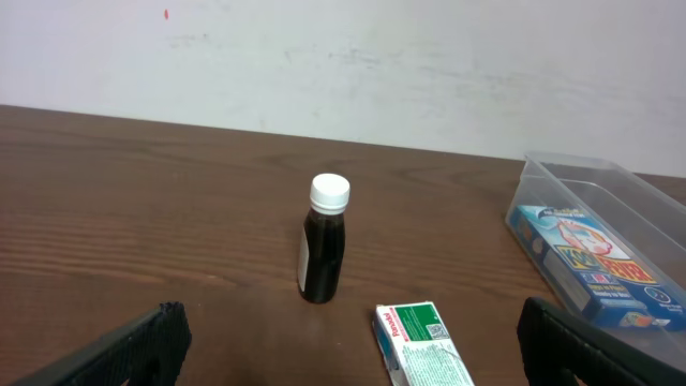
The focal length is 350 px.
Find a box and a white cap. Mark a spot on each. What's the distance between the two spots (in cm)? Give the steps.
Box: at (422, 359), depth ~ 24.2 cm
White cap: at (329, 192), depth ~ 25.9 cm
Offset in the image plane ~ 13.4 cm
Depth offset = 25.9 - 24.2 = 1.7 cm
Total distance = sqrt(offset in the image plane**2 + depth offset**2) = sqrt(13.4**2 + 1.7**2) = 13.5 cm
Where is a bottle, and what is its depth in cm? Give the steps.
Pixel: (323, 242)
Opposite edges: (303, 235), (344, 241)
Size in the image = sqrt((344 - 303)**2 + (241 - 235)**2) = 41 px
Physical size ~ 3.4 cm
Depth = focal length * physical size / size in the image = 350 * 3.4 / 41 = 29.0 cm
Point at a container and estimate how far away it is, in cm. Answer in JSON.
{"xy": [582, 183], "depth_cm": 44.1}
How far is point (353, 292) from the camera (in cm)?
32.9
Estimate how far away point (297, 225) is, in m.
0.402
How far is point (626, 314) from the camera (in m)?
0.312
